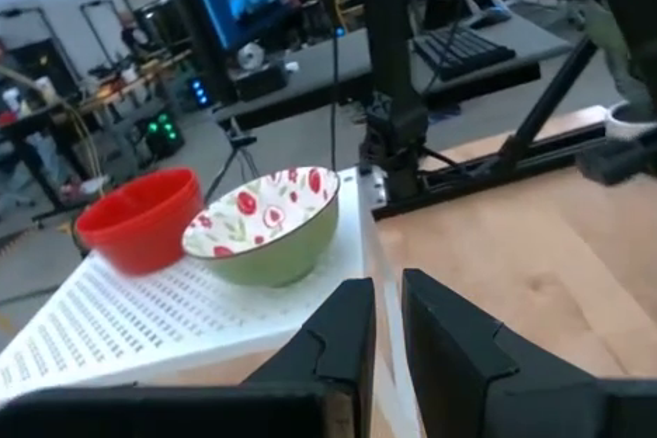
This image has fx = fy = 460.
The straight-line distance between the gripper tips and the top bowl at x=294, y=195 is 11.0 in.
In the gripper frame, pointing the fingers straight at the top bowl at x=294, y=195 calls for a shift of 1.9 in left and 2.7 in down.
